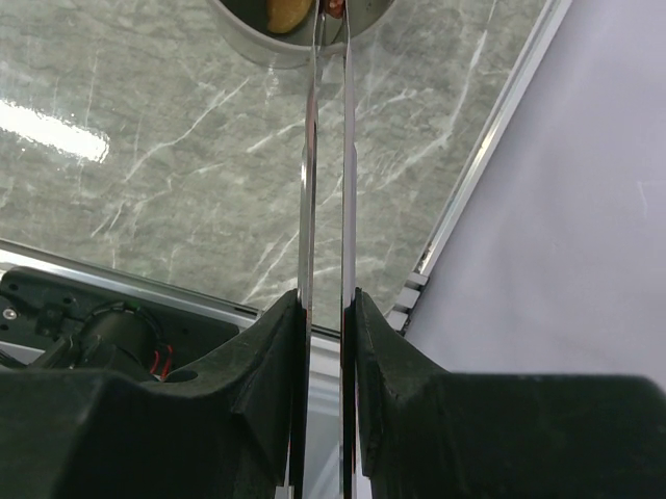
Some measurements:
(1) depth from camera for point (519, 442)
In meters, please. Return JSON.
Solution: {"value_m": 0.030}
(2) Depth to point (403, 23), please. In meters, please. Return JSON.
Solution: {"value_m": 0.333}
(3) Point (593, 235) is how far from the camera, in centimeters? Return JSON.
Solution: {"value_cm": 30.0}
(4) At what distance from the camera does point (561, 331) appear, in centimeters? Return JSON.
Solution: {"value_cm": 30.0}
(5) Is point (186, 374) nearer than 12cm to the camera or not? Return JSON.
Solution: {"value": true}
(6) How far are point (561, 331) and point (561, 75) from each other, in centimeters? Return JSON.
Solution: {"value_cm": 23.6}
